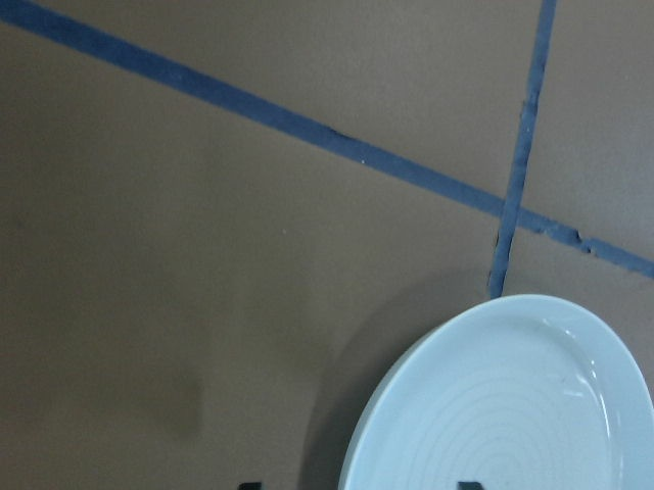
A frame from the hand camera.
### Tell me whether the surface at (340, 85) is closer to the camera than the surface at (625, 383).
Yes

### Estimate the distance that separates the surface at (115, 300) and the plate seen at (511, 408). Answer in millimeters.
196 mm

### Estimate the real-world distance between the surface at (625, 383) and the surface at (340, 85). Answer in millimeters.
223 mm

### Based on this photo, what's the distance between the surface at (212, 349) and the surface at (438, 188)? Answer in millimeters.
131 mm

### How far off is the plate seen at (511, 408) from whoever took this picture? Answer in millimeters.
244 mm

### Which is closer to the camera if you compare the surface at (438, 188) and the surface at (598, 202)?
The surface at (438, 188)

